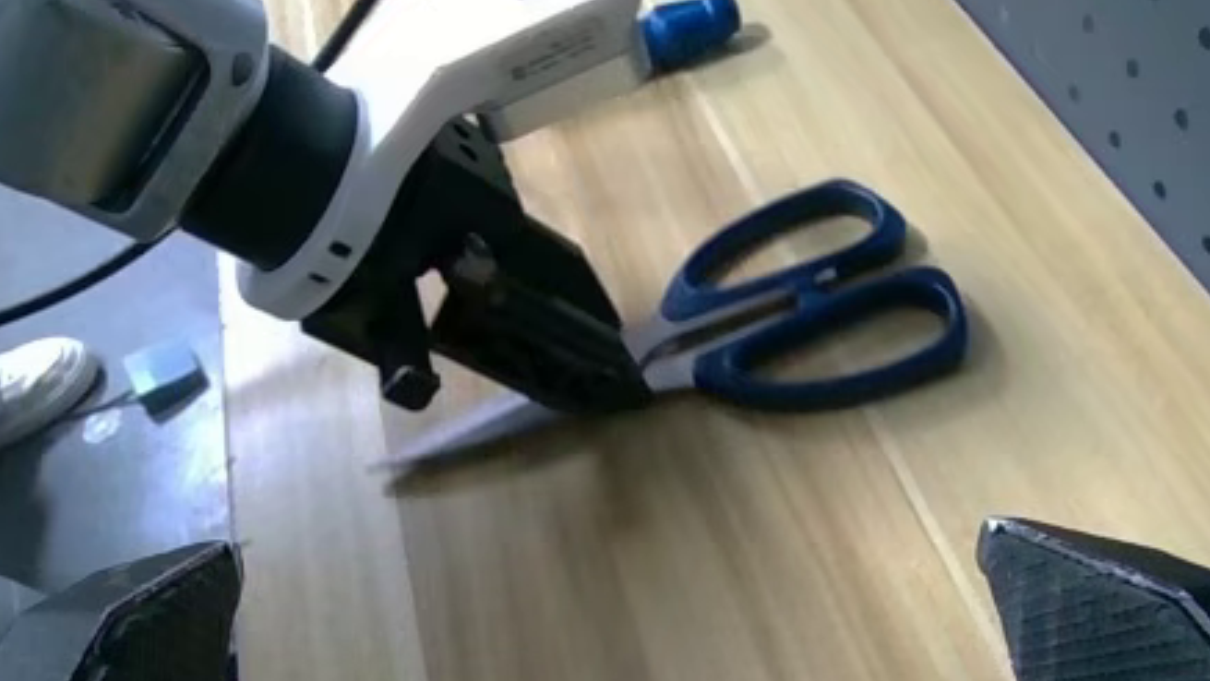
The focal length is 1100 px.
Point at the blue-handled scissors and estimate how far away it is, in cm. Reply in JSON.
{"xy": [710, 333], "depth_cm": 33.4}
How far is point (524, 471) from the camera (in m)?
0.32
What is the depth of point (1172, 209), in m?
0.31
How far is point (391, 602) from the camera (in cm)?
30.4
